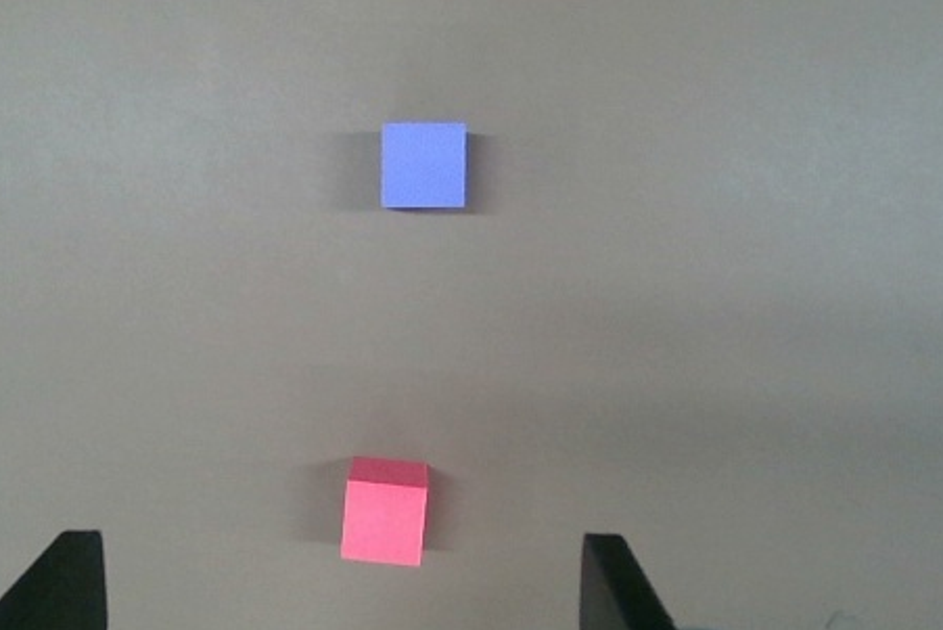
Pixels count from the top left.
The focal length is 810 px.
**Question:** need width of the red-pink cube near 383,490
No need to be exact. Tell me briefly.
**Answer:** The estimated width of the red-pink cube near 383,490 is 2 inches.

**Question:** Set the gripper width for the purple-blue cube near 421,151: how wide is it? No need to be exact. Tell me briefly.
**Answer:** The width across the purple-blue cube near 421,151 works out to 2 inches.

